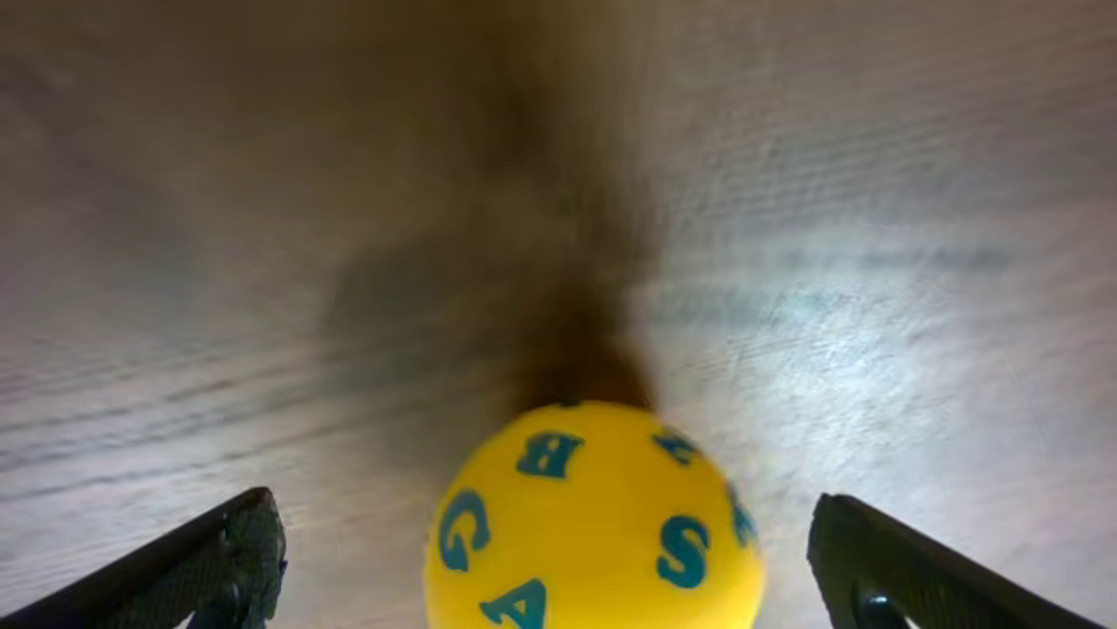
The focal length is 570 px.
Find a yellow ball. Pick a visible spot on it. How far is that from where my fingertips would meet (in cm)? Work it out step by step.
Where the fingertips would meet: pixel (552, 520), depth ≈ 9.5 cm
Yellow ball: pixel (596, 535), depth ≈ 8.8 cm
Ahead = object depth − fingertip depth = 8.8 − 9.5 = -0.7 cm
Right of the fingertips ≈ 0.7 cm
Down from the fingertips ≈ 0.0 cm
Straight-line distance = √(ahead² + right² + down²) = √((-0.7)² + 0.7² + 0.0²) = 1.0 cm
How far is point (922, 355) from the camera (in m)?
0.14
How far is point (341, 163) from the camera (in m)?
0.11
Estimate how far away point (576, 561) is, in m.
0.09
